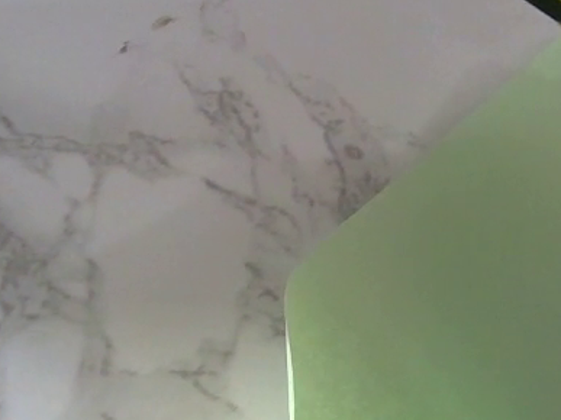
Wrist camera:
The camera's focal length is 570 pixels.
Can you tell how far the spot at <218, 391> is from the camera in inches?
It's roughly 5.0 inches from the lens.

So how far away from us is the paper at <525, 342> in this picture in inches?
The depth is 4.9 inches.

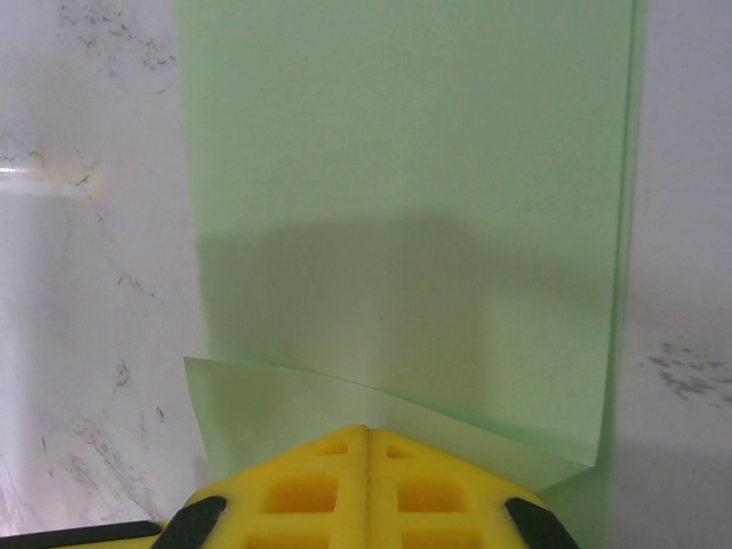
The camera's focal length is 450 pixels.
Can you tell how far the spot at <177, 301> is from the camera in inches?
It's roughly 5.2 inches from the lens.

So how far away from us is the sheet at <400, 195> in this picture in inches?
The depth is 3.2 inches.

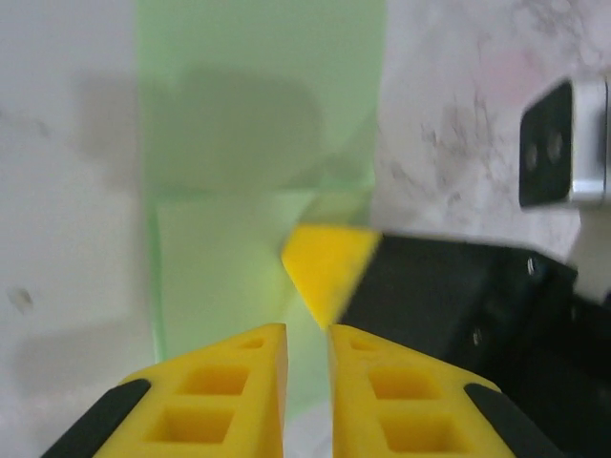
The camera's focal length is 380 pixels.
Can you tell how far the spot at <261, 119> is from the camera in inches?
It's roughly 4.9 inches from the lens.

So how far away from us is the paper at <249, 142> in this picture in inches?
The depth is 4.8 inches.

